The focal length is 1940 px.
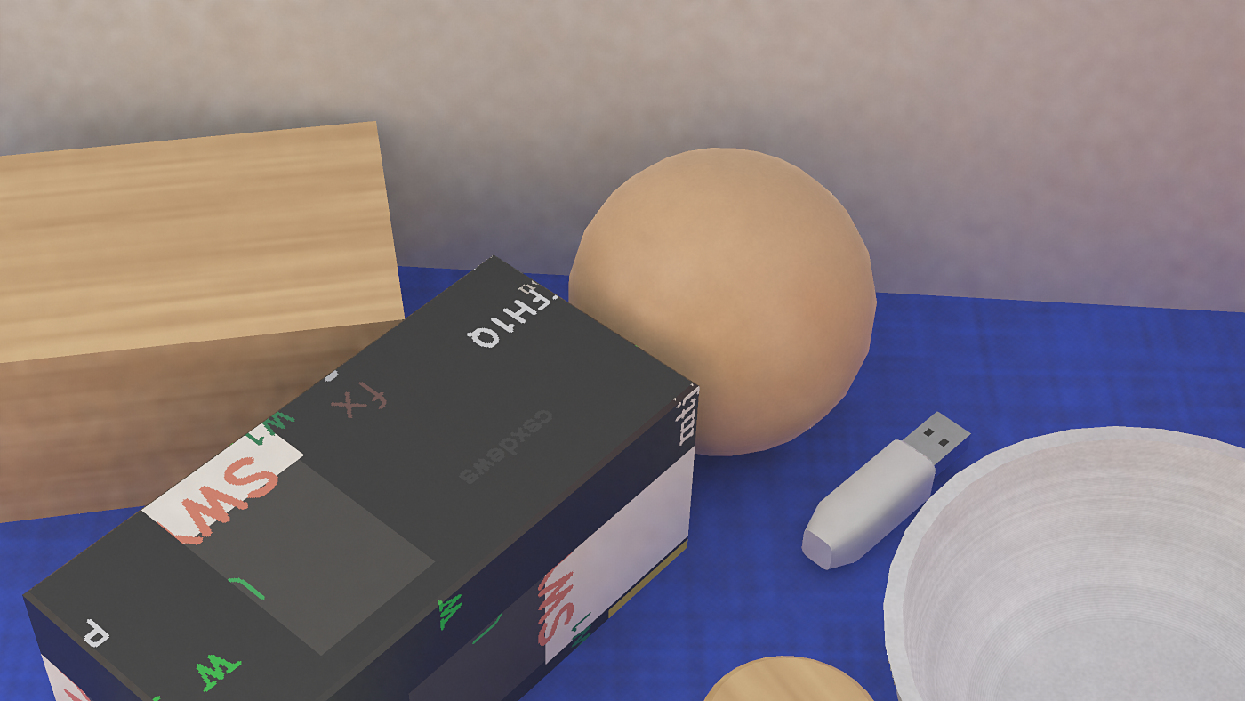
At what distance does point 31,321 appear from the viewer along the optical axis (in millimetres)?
334

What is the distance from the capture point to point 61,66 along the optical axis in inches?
14.66

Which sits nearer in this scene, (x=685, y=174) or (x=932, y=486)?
(x=685, y=174)

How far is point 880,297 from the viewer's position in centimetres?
40.2

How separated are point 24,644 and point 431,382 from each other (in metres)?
0.086

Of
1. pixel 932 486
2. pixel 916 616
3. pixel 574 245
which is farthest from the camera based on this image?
pixel 574 245

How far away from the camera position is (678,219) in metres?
0.336

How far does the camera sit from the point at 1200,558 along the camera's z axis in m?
0.340

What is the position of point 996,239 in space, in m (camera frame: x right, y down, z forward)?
(0.075, -0.022, 0.391)

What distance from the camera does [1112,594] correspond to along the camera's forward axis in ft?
1.120

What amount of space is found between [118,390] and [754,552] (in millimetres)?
117

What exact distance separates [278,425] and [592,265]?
6.5 centimetres

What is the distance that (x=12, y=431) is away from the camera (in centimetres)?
33.9

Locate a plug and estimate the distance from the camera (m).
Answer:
[882, 493], 0.350 m

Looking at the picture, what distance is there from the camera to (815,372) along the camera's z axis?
339 mm

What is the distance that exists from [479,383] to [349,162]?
0.218 feet

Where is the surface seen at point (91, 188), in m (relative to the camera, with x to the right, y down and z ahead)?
(-0.098, -0.030, 0.358)

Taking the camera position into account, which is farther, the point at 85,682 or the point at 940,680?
the point at 940,680
